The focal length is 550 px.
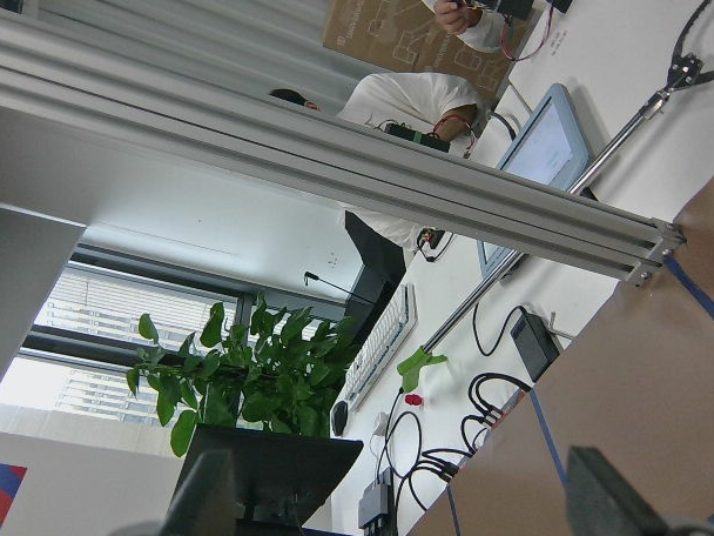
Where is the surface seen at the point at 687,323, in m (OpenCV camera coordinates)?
(0.297, 0.050, 0.491)

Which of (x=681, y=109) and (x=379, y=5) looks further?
(x=379, y=5)

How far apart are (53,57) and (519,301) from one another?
0.73m

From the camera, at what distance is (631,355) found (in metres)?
0.55

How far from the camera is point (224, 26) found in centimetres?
308.0

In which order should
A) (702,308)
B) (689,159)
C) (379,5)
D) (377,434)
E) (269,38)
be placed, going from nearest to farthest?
(702,308), (689,159), (377,434), (379,5), (269,38)

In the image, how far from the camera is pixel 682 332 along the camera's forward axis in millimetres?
494

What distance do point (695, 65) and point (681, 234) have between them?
0.820 ft

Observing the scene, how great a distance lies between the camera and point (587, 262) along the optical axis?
20.58 inches

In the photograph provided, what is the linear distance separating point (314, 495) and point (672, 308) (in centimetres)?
86.6

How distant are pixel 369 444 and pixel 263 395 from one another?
1732 millimetres

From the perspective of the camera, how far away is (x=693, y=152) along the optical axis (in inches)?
24.67

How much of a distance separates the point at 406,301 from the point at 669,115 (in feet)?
2.47

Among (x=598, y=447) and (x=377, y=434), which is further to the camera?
(x=377, y=434)

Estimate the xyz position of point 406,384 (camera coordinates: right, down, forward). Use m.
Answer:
(0.099, 0.233, 1.090)

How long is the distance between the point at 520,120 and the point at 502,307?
36.6 centimetres

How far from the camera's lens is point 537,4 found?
1088 millimetres

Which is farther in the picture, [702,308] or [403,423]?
[403,423]

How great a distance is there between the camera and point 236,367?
307.1 cm

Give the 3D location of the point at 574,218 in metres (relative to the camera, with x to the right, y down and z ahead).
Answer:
(0.195, -0.045, 0.489)

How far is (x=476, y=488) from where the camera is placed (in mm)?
755

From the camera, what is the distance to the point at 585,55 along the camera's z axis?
0.88 meters

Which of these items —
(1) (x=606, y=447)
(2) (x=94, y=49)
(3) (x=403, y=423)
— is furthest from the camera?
(3) (x=403, y=423)
